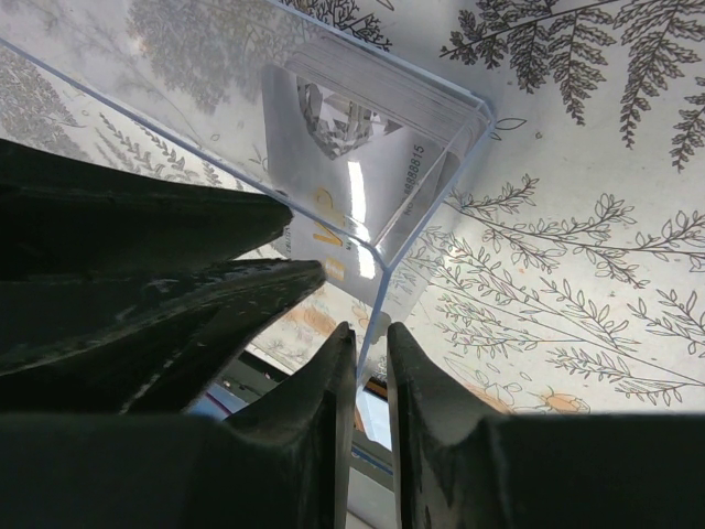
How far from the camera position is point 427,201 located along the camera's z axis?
12.7 centimetres

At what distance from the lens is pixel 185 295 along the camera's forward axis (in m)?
0.111

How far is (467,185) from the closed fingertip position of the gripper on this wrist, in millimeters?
55

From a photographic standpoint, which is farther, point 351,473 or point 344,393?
point 351,473

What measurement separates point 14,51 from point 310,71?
230mm

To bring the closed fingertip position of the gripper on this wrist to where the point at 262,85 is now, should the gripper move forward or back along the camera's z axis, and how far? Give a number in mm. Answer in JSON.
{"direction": "forward", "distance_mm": 22}

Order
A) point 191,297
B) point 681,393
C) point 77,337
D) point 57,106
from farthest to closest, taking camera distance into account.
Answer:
point 57,106 → point 681,393 → point 191,297 → point 77,337

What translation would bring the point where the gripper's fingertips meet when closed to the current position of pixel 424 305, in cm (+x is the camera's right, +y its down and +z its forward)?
(2.6, -0.1, 6.5)

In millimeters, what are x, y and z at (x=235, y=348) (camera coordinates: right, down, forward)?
(-34, 25, 142)

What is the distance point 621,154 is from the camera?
4.56 inches

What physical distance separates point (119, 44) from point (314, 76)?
126 millimetres

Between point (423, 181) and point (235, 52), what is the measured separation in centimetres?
9.2

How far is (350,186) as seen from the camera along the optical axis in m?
0.140

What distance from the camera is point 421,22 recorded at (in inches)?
4.82

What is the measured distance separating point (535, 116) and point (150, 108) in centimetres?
17.9

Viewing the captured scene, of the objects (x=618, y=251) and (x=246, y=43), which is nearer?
(x=618, y=251)

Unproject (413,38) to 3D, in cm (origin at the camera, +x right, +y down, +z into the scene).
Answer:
(1.6, -6.0, 12.7)

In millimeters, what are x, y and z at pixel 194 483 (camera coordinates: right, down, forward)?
(-10, 15, 32)

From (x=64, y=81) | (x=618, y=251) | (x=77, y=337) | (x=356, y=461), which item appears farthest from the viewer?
(x=356, y=461)

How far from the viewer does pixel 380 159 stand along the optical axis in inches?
4.95

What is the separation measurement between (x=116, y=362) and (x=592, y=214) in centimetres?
13.2

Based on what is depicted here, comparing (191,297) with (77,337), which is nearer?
(77,337)

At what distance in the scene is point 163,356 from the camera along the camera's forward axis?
0.403 feet

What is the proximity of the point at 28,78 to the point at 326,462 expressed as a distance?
12.26 inches

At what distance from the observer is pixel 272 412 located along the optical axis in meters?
0.080

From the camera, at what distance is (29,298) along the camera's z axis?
0.294 feet

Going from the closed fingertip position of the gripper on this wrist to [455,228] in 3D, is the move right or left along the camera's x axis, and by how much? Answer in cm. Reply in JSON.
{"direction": "right", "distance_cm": 3.1}
